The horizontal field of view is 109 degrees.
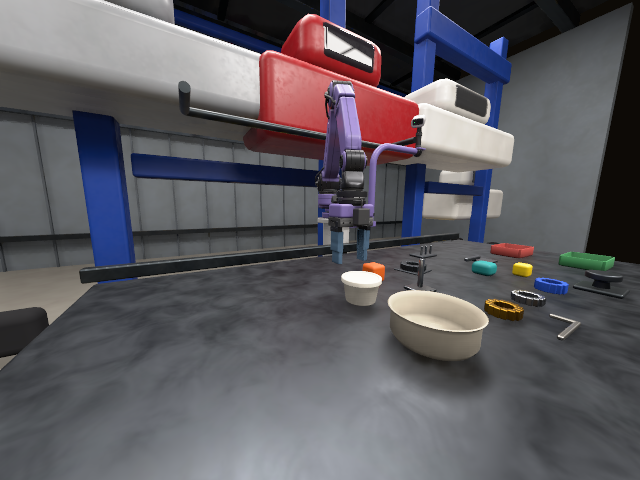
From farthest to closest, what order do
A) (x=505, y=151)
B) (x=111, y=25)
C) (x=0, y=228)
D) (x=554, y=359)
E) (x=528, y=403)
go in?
(x=0, y=228) → (x=505, y=151) → (x=111, y=25) → (x=554, y=359) → (x=528, y=403)

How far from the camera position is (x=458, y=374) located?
265mm

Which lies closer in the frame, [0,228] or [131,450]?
[131,450]

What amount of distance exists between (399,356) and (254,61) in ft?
5.32

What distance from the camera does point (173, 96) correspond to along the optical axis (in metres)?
1.16

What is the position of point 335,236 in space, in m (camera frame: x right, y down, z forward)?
(0.034, -0.008, 0.507)

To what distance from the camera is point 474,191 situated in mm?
3501

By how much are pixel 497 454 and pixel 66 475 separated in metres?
0.32

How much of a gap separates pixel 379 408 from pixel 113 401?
10.24 inches

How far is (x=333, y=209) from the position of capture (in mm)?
504

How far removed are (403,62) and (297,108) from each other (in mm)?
5922

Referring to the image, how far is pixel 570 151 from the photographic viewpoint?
4218 millimetres

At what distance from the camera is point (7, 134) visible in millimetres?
3223

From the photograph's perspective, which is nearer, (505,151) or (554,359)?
(554,359)

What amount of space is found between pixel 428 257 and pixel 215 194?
15.413 ft

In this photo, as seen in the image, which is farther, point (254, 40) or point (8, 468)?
point (254, 40)

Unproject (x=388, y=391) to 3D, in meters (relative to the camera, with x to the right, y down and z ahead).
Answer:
(0.072, 0.159, 0.240)

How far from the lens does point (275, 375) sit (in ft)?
0.85

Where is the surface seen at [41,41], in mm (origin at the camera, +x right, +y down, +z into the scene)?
(-1111, -792, 909)

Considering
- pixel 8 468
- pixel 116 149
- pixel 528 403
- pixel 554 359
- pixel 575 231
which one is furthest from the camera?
pixel 575 231

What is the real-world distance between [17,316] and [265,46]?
520.9cm

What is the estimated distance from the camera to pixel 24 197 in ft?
11.10

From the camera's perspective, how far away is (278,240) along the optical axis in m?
5.50
